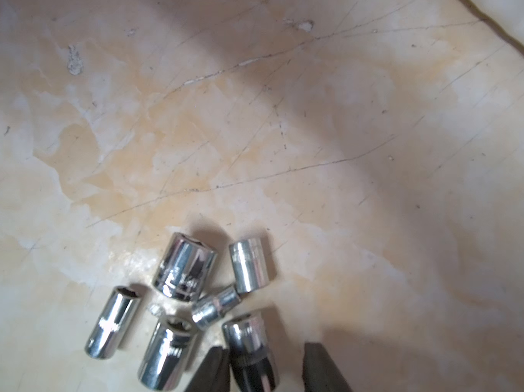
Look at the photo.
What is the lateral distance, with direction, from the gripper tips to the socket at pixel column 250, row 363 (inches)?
Left: 0.2 in.
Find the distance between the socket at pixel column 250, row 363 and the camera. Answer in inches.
3.9 in.
